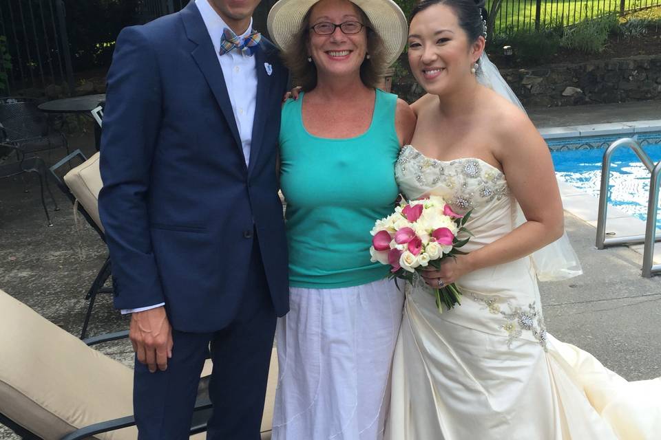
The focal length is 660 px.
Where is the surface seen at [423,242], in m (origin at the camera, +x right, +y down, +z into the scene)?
(0.29, 0.07, 2.06)

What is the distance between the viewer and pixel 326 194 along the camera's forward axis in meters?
2.24

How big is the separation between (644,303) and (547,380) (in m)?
2.26

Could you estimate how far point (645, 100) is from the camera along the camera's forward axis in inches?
515

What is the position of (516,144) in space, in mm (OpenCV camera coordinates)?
(603, -245, 2131)

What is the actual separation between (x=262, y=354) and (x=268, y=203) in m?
0.55

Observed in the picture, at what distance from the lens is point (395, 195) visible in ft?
7.72

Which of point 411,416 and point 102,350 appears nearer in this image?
point 411,416

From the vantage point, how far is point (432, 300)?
2395 millimetres

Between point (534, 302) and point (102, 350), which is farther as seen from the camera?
point (102, 350)

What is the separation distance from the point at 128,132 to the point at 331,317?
958 mm

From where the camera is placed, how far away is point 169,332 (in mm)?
2016

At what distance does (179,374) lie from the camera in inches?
81.7

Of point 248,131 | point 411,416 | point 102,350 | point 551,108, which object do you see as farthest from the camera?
point 551,108

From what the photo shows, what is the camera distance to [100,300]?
4.66 m

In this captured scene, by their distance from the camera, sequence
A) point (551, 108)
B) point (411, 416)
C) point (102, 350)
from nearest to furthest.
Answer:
point (411, 416) < point (102, 350) < point (551, 108)

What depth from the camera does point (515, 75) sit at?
13.0 meters

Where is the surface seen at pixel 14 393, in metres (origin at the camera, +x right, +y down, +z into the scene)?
(-0.99, 0.55, 2.06)

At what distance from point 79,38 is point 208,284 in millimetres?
11729

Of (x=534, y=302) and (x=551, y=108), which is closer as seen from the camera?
(x=534, y=302)

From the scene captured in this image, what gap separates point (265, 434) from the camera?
8.49 ft

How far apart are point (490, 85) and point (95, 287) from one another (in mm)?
2773

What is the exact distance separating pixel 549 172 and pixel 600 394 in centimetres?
108
